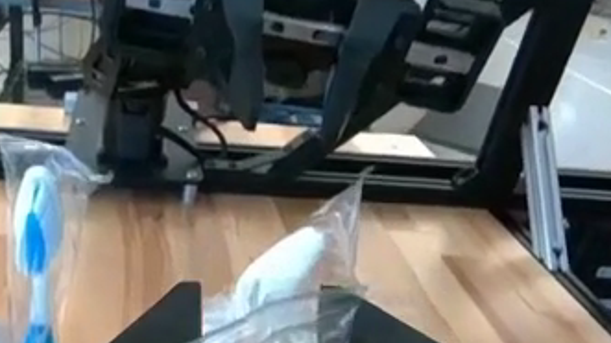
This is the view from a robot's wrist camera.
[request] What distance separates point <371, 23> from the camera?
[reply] It's 27.6cm away.
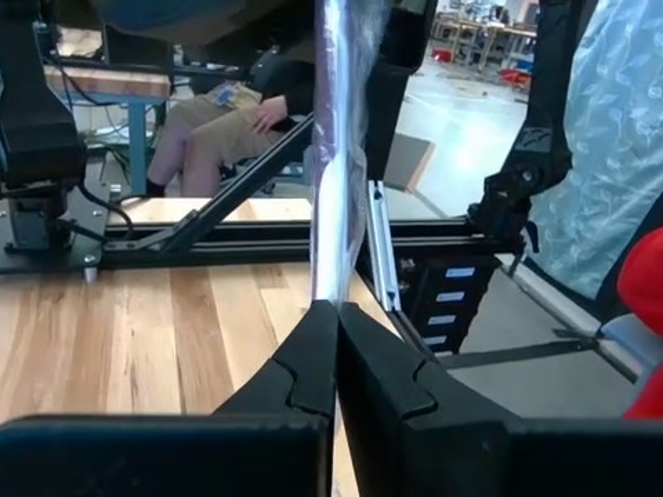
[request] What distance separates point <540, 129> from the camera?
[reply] It's 60.0cm away.
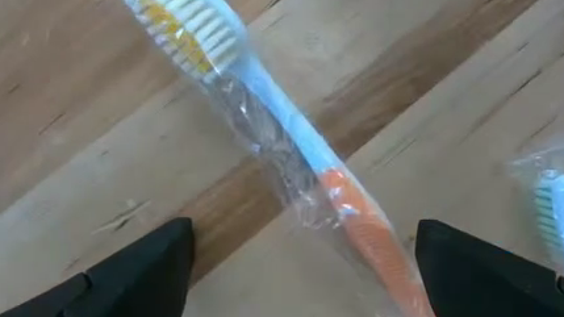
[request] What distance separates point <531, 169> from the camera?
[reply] It's 11.7cm away.
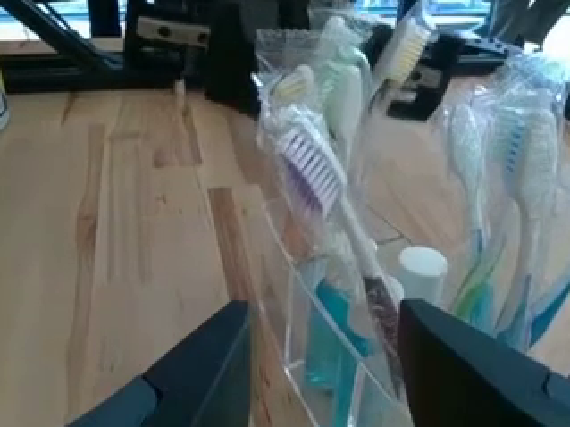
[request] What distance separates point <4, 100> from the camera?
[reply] It's 54.7cm away.
